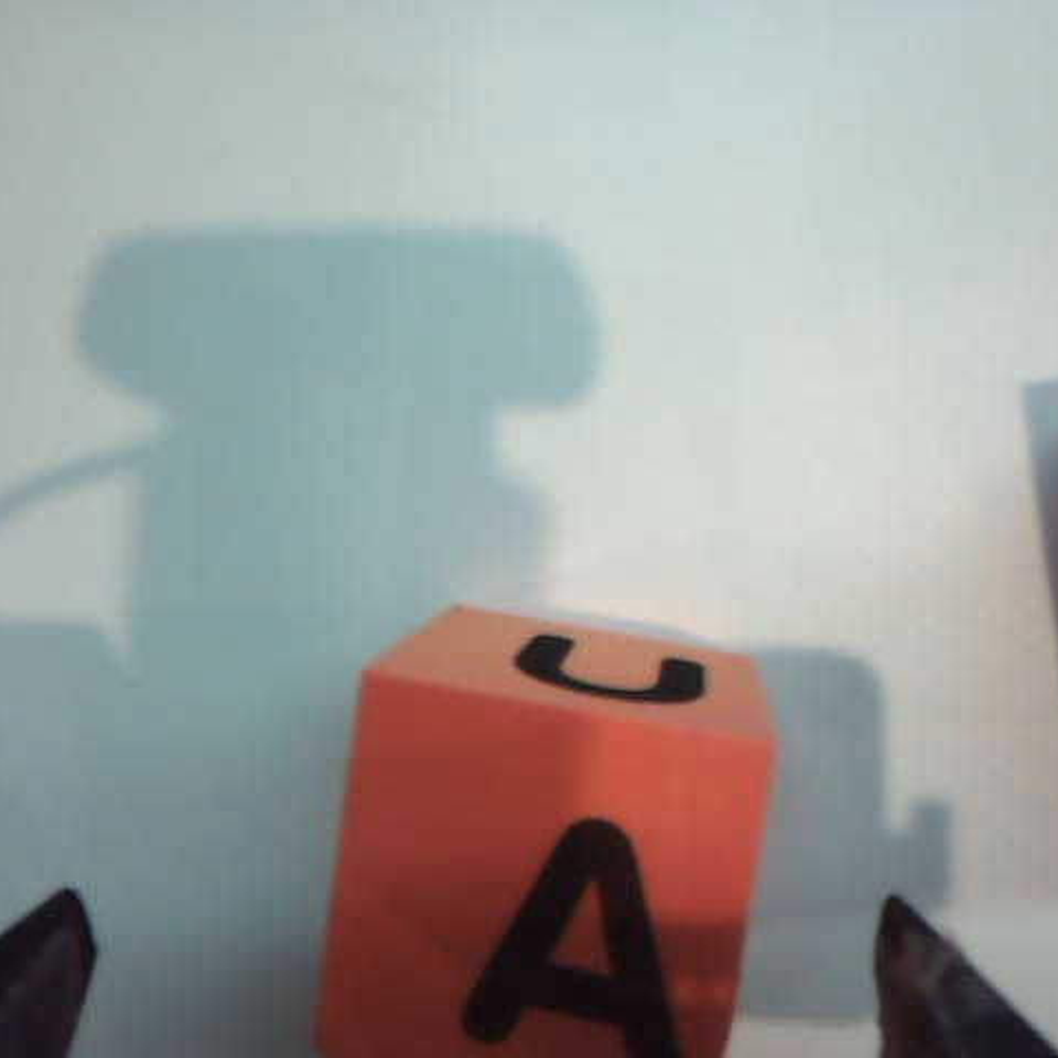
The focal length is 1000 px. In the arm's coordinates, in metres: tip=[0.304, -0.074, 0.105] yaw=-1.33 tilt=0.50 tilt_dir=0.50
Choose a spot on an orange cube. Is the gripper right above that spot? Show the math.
Orange cube: pixel (552, 827)
Spot straight below the gripper: (529, 838)
Offset right in the picture ≈ 0.002 m
Offset up in the picture ≈ 0.001 m
Picture right, in the arm's axes = (cos(yaw), sin(yaw)) = (cos(-1.33), sin(-1.33)) = (0.238, -0.971)
Picture up, in the arm's axes = (-sin(yaw), cos(yaw)) = (0.971, 0.238)
Move = offset right · picture right + offset up · picture up = 0.002 · (0.238, -0.971) + 0.001 · (0.971, 0.238) = (0.001, -0.002) m
New position = tip + move = (0.304, -0.074) + (0.001, -0.002) = (0.305, -0.076) m
Length of the move = √(0.001² + (-0.002)²) = 0.002 m
Lined up (within 0.02 m)? 0.002 < 0.02, so yes
